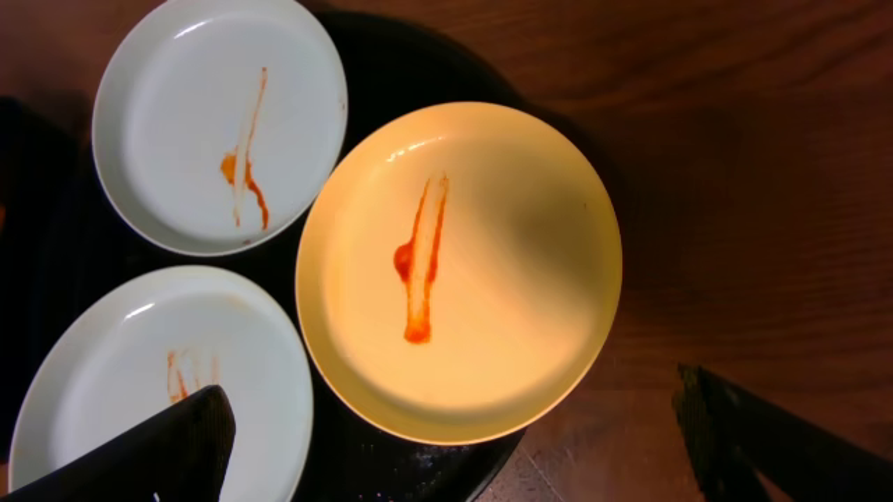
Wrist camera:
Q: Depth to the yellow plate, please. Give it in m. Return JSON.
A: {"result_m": 0.267}
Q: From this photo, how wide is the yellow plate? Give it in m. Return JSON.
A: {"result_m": 0.181}
